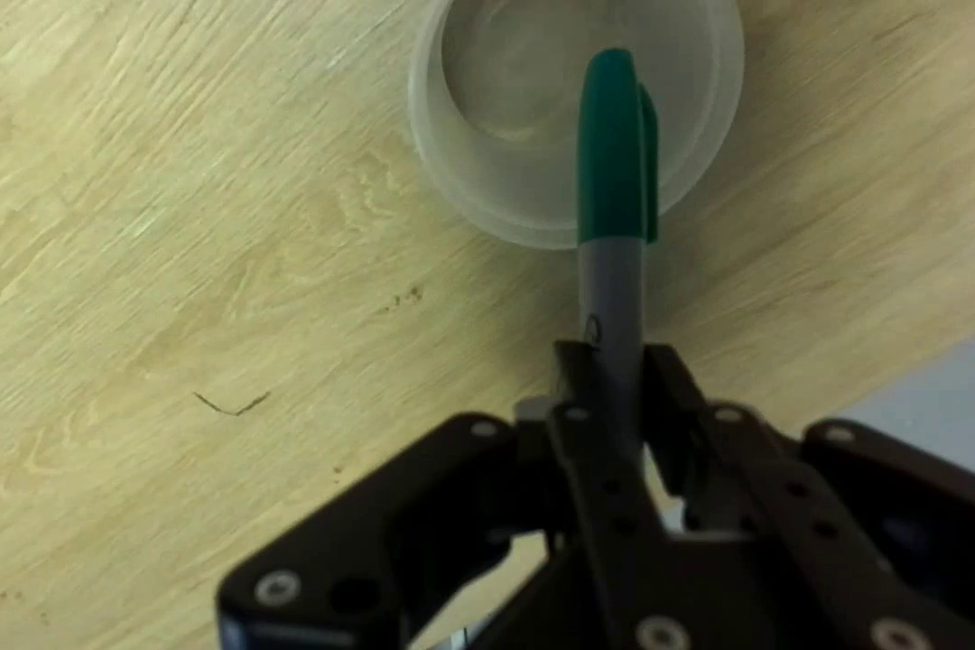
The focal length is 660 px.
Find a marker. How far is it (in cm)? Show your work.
Location: (618, 118)
Edges: (578, 255), (643, 255)
Apparent span = 643 − 578 = 65 px
Physical span ≈ 1.6 cm
Depth = focal length × physical span / apparent span = 660 × 1.6 / 65 = 16.2 cm
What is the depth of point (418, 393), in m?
0.40
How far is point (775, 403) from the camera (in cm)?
43.7
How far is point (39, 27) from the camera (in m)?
0.27
